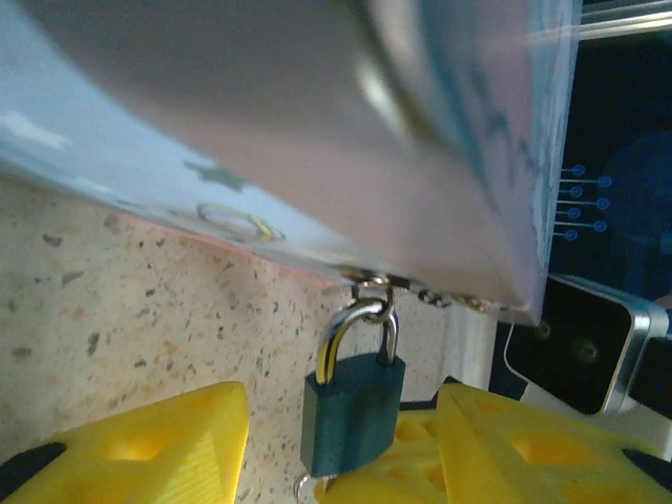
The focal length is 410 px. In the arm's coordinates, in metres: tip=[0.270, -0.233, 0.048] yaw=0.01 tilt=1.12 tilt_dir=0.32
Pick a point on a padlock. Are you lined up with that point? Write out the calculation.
Padlock: pixel (353, 393)
Where the gripper would land, going straight down: (341, 401)
Gap right in the image ≈ -0.002 m
Gap up in the image ≈ 0.004 m
Image right, in the arm's axes = (cos(yaw), sin(yaw)) = (cos(0.01), sin(0.01)) = (1.000, 0.010)
Image up, in the arm's axes = (-sin(yaw), cos(yaw)) = (-0.010, 1.000)
Move = gap right × image right + gap up × image up = -0.002 × (1.000, 0.010) + 0.004 × (-0.010, 1.000) = (-0.002, 0.004) m
Target = tip + move = (0.270, -0.233) + (-0.002, 0.004) = (0.268, -0.229) m
Length of the move = √((-0.002)² + 0.004²) = 0.004 m
Lined up (within 0.02 m)? 0.004 < 0.02, so yes
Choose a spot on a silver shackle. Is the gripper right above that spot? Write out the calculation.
Silver shackle: pixel (372, 310)
Where the gripper would land, going straight down: (341, 401)
Gap right in the image ≈ 0.003 m
Gap up in the image ≈ 0.022 m
Image right, in the arm's axes = (cos(yaw), sin(yaw)) = (cos(0.01), sin(0.01)) = (1.000, 0.010)
Image up, in the arm's axes = (-sin(yaw), cos(yaw)) = (-0.010, 1.000)
Move = gap right × image right + gap up × image up = 0.003 × (1.000, 0.010) + 0.022 × (-0.010, 1.000) = (0.003, 0.022) m
Target = tip + move = (0.270, -0.233) + (0.003, 0.022) = (0.273, -0.211) m
Length of the move = √(0.003² + 0.022²) = 0.022 m
Lined up (within 0.02 m)? 0.022 ≥ 0.02, so no
